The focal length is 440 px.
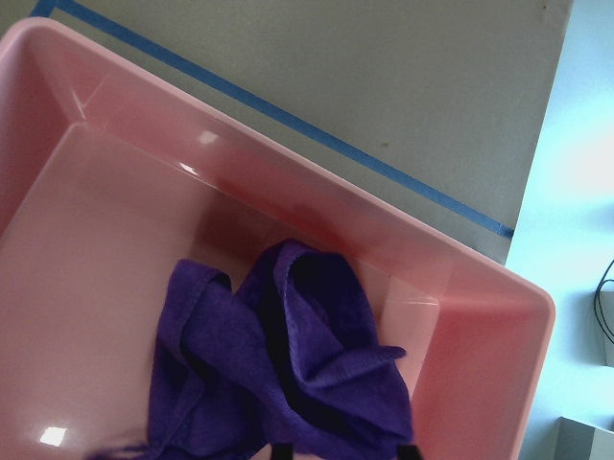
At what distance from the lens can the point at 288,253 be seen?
0.921 ft

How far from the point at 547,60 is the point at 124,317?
43.7 cm

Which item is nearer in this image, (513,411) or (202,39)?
(513,411)

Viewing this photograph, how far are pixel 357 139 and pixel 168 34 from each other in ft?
0.53

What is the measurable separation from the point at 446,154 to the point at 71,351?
31.7 centimetres

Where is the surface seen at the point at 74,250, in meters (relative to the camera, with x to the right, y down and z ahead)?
(-0.148, 0.014, 0.280)

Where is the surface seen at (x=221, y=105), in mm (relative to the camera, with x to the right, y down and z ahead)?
(-64, -90, 325)

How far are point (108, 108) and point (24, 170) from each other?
0.06 m

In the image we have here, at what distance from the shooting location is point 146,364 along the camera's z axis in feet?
0.94

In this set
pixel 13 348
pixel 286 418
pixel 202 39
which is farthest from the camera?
pixel 202 39

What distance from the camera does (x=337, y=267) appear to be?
305mm

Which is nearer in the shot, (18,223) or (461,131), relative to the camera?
(18,223)

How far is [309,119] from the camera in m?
0.34

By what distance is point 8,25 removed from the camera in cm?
28.6

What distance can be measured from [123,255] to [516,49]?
1.279 feet

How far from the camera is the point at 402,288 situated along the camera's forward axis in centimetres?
34.6

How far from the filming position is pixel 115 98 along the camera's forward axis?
0.24m

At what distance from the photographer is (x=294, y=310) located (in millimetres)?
269

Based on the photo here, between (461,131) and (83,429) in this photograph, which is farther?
(461,131)

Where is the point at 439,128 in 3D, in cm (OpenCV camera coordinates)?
(11.3, -8.6, 38.0)

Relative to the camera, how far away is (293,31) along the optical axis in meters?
0.35

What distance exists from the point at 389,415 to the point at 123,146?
240 mm

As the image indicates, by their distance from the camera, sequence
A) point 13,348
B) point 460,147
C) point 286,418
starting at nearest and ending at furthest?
point 286,418 → point 13,348 → point 460,147
